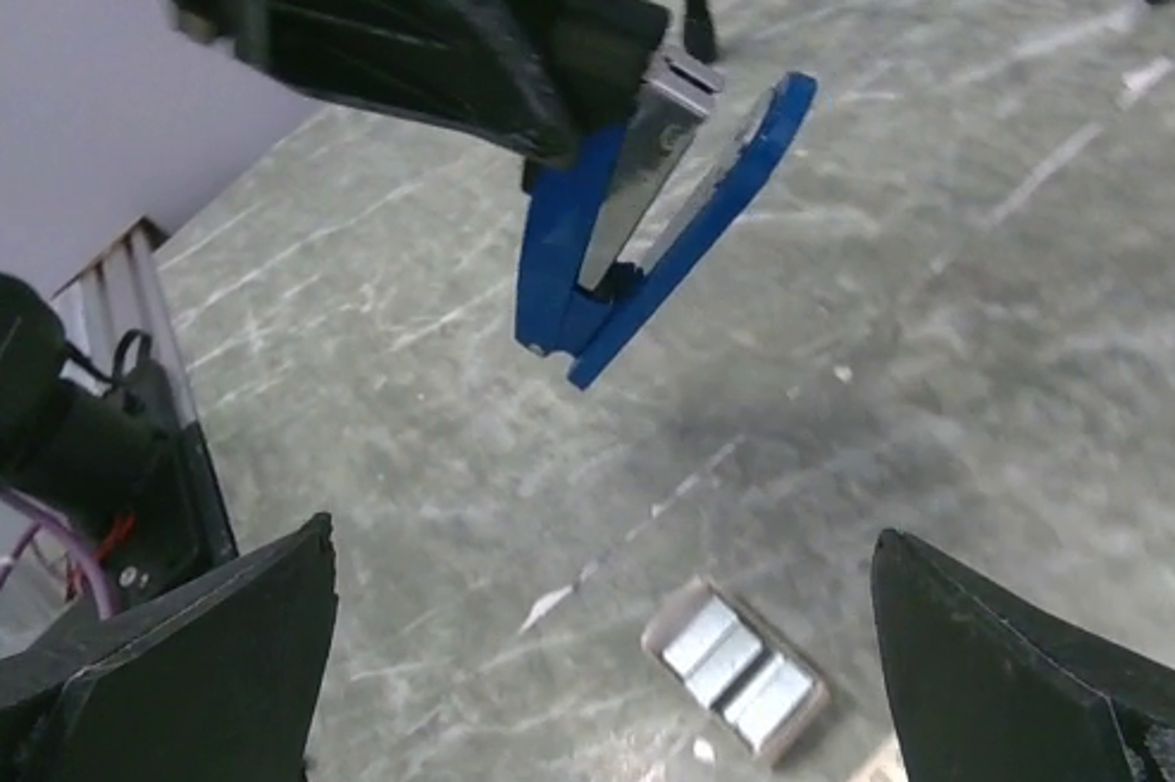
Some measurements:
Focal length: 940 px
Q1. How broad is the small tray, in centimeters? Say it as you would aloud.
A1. three centimetres

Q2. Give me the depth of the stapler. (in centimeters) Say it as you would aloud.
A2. thirty centimetres

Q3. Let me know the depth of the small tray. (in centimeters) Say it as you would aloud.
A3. twenty-nine centimetres

